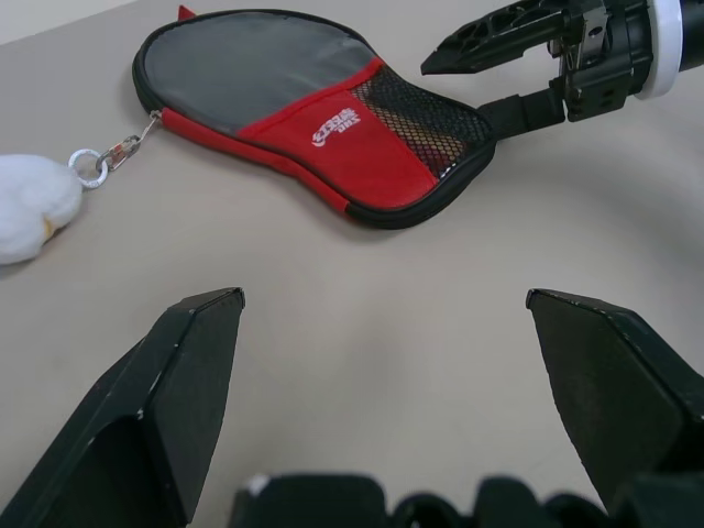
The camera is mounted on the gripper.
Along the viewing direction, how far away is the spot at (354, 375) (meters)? 0.184 m or so.
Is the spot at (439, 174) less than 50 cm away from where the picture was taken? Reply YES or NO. YES
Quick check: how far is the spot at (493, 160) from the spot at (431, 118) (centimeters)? Around 4.9 cm.
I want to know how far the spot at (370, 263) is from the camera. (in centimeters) Looks like 22.6 cm.
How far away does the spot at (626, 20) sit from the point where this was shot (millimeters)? 208 mm or so.
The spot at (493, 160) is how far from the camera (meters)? It's about 0.282 m away.
